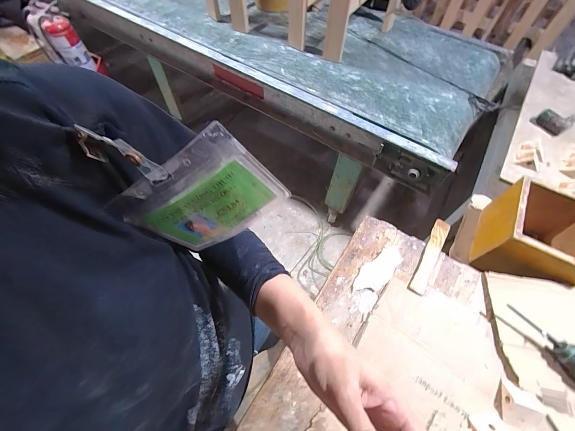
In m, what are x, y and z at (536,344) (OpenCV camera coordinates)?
(0.493, 0.256, 0.523)

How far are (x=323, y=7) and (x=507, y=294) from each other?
5.049 ft

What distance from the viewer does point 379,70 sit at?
1.176m

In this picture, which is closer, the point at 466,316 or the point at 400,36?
the point at 466,316

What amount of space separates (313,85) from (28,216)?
1169mm

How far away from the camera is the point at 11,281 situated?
0.450ft

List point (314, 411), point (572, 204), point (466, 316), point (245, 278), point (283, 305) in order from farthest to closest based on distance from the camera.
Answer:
point (572, 204) → point (466, 316) → point (314, 411) → point (245, 278) → point (283, 305)

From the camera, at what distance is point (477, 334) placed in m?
0.537

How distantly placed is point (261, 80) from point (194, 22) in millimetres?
632

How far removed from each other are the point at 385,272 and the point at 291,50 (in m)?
1.118

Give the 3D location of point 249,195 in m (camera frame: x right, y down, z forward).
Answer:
(-0.027, -0.014, 0.189)

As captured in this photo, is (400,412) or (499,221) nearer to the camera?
(400,412)

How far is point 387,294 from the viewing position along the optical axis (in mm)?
582

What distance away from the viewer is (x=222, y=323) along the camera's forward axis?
0.373m

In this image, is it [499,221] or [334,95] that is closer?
[499,221]

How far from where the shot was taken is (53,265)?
0.494 feet

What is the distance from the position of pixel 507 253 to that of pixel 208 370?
26.84 inches

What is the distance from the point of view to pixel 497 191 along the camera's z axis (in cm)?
82.0

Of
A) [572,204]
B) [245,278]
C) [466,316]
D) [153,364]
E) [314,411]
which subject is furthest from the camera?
[572,204]

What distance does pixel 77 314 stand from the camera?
0.159 meters

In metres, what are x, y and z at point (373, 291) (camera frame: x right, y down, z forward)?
(0.192, 0.169, 0.587)

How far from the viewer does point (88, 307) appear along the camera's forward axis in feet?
0.536

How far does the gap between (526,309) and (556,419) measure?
0.621 ft
